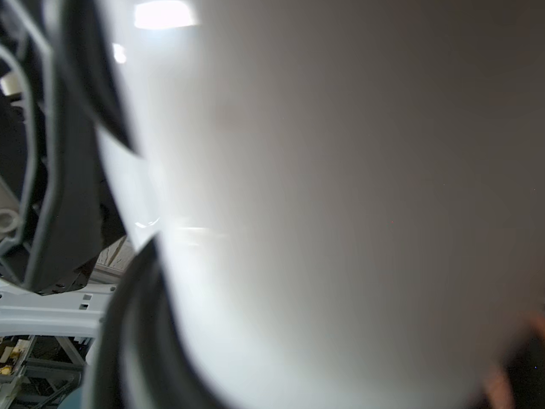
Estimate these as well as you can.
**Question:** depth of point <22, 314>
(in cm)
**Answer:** About 33.7 cm.

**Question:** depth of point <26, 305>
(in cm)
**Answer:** About 33.9 cm.

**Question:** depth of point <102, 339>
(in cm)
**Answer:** About 7.1 cm.

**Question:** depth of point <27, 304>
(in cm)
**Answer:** About 33.9 cm.

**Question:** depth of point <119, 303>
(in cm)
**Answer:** About 7.3 cm.

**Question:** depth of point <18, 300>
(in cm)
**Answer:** About 33.6 cm.

